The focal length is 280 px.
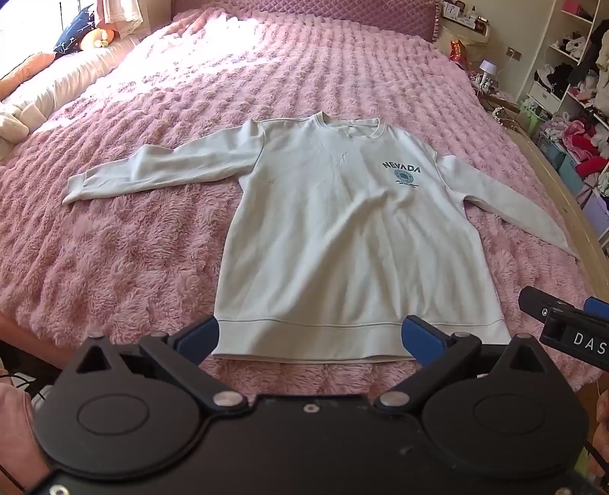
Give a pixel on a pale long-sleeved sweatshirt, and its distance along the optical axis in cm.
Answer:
(342, 236), 43.4 cm

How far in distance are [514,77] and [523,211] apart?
2389mm

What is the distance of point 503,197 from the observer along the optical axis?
1.926 feet

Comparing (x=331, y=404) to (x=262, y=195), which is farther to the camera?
(x=262, y=195)

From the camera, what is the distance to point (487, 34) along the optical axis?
146.0cm

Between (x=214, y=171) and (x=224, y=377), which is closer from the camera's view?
(x=224, y=377)

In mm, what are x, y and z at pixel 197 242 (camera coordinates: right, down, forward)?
(-172, -7, 401)

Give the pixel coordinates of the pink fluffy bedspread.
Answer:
(133, 259)

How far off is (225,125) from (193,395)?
68.4 centimetres

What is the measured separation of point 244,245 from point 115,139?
498 mm

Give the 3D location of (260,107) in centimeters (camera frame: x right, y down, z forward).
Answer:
(-14.5, -38.6, 70.7)

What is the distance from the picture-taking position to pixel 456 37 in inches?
57.99

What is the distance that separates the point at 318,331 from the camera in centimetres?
34.8

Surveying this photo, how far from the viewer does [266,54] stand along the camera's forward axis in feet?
3.64

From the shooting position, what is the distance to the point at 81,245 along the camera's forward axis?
1.174ft

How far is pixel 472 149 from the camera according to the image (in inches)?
28.43

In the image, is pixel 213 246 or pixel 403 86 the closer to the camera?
pixel 213 246

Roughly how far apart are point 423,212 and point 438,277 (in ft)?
0.48

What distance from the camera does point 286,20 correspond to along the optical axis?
4.710 feet
